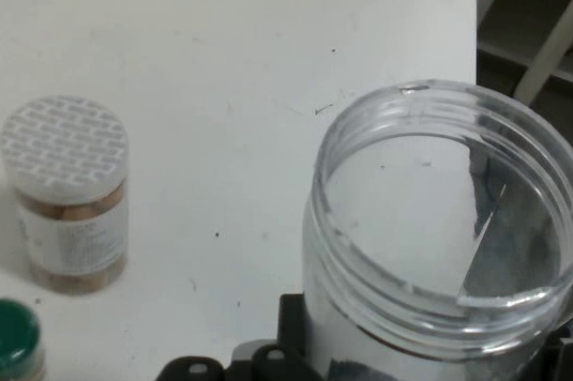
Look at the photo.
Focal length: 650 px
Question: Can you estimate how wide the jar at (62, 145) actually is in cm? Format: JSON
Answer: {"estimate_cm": 5.8}

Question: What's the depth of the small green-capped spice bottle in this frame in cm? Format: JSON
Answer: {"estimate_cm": 29.6}

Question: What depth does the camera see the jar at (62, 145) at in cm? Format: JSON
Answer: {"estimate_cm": 34.4}

